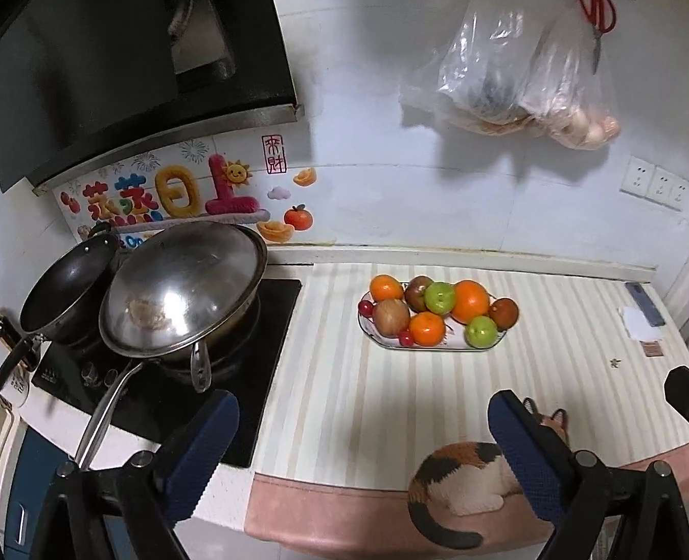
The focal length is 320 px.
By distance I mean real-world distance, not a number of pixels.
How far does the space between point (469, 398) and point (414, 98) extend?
485 millimetres

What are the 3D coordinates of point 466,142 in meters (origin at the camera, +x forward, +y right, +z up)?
(0.494, 0.215, 0.250)

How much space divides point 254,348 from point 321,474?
0.846ft

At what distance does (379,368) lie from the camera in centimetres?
50.0

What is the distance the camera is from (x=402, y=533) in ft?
0.989

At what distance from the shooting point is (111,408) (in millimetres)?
298

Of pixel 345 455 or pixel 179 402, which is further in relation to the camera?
pixel 179 402

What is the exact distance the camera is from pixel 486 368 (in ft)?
1.569

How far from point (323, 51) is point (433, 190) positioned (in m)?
0.331

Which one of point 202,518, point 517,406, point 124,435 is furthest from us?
point 124,435

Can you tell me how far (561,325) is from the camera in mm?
526

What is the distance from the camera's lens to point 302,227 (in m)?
0.673

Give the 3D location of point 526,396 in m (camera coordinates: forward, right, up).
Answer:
(0.429, 0.299, -0.188)

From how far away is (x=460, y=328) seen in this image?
1.765ft

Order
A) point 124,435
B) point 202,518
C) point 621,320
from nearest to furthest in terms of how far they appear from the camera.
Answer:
point 202,518
point 124,435
point 621,320

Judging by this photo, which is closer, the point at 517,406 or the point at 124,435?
the point at 517,406

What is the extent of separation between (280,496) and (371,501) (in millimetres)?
125

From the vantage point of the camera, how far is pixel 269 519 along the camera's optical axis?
0.324m

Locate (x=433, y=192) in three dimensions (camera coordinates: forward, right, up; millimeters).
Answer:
(575, 171, 172)

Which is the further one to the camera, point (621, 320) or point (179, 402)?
point (621, 320)

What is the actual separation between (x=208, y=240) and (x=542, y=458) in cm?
53.6

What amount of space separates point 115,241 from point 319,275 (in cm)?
52.2

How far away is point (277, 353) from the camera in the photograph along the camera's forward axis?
53.5 centimetres
